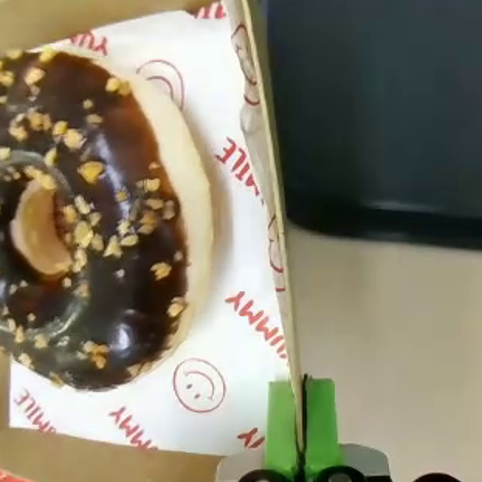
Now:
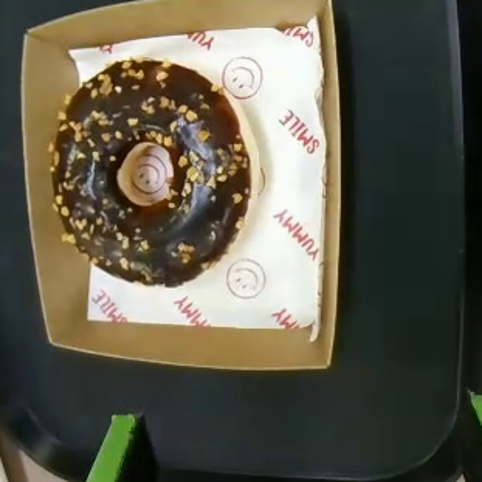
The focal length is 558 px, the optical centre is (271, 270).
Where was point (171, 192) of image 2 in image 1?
moved
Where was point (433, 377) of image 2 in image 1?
out of view
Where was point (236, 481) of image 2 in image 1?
out of view
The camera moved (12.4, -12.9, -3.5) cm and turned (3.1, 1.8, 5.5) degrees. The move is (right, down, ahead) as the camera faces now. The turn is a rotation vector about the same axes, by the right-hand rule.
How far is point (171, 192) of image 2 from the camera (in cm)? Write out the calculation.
In image 1: it moved, so can't triangulate
Depth ≈ 22.0 cm
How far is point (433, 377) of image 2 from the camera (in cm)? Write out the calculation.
In image 1: out of view, so can't triangulate
Depth ≈ 25.2 cm
